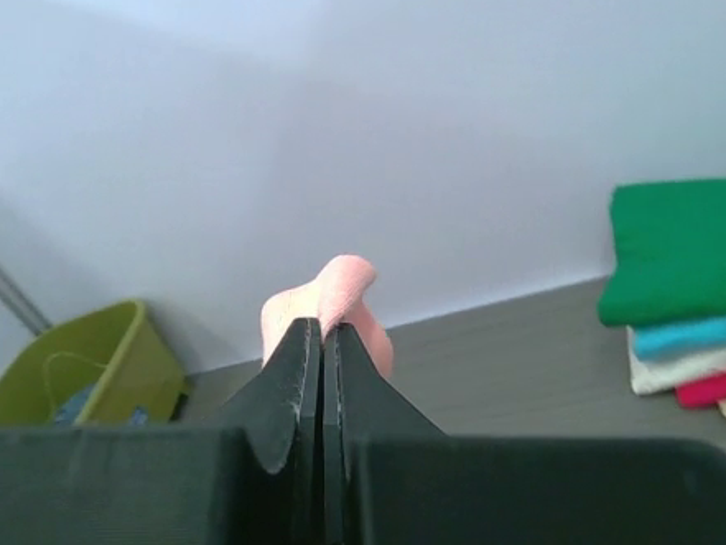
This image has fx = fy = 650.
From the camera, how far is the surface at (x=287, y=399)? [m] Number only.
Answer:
0.093
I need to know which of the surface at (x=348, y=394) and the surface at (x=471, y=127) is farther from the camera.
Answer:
surface at (x=471, y=127)
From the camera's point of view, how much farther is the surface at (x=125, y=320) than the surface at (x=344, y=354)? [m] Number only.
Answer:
0.911
